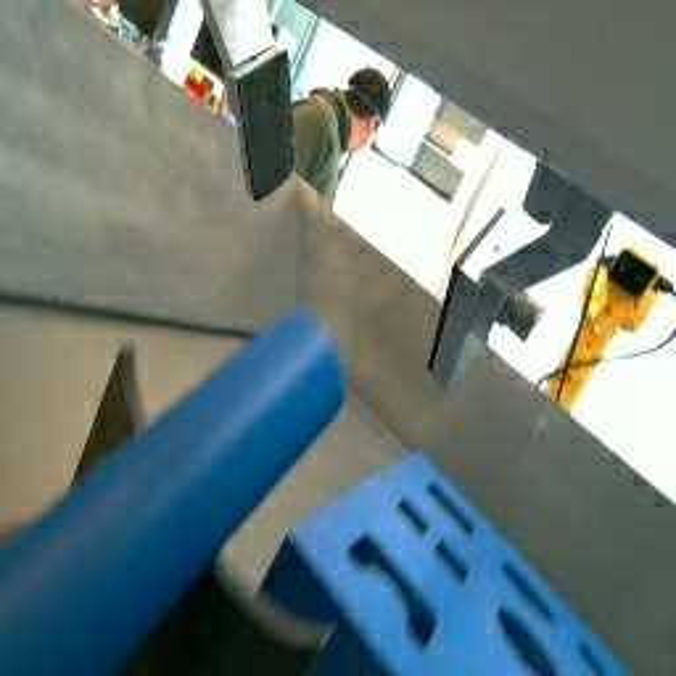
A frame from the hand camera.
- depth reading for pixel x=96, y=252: 334 mm
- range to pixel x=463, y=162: 2664 mm
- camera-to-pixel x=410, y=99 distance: 2962 mm
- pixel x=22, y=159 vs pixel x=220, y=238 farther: pixel x=220, y=238
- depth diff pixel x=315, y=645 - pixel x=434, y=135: -2661 mm
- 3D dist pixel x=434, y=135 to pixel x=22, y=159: 2818 mm
